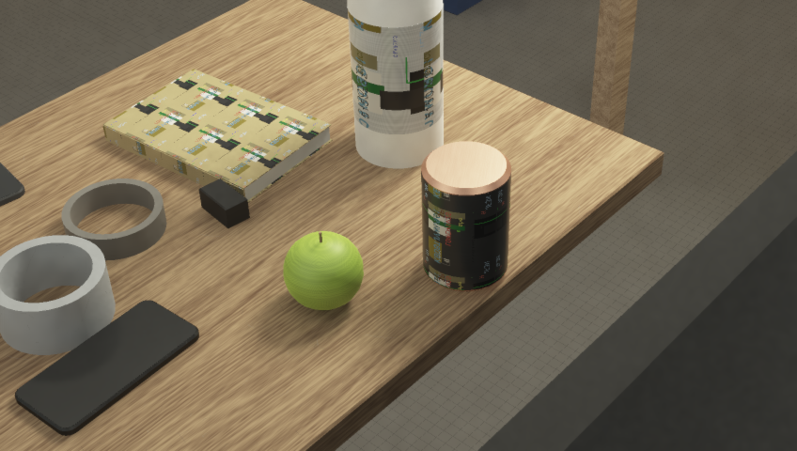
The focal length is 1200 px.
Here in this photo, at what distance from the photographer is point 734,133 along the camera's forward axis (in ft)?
9.14

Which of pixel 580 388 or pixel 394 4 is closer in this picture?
pixel 580 388

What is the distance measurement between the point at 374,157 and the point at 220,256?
19.2 centimetres

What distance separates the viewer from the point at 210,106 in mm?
1227

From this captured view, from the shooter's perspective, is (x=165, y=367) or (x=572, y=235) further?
(x=572, y=235)

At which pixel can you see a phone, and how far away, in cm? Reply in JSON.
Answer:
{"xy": [106, 366], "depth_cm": 95.2}

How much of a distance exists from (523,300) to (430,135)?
1.24 meters

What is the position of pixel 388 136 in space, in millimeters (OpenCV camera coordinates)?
(-9, -85, 1145)

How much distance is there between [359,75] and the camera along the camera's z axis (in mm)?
1121

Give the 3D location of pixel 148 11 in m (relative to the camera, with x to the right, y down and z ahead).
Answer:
(-0.693, -0.594, 3.329)

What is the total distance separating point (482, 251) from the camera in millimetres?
993

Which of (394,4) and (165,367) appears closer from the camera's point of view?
(165,367)

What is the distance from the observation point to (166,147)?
1.17m

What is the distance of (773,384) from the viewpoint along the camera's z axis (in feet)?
1.73

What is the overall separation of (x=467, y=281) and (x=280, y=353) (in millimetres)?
169

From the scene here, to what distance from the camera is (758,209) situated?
17.91 inches

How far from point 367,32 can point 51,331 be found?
380 millimetres

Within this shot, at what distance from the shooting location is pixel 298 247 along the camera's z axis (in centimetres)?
98.5
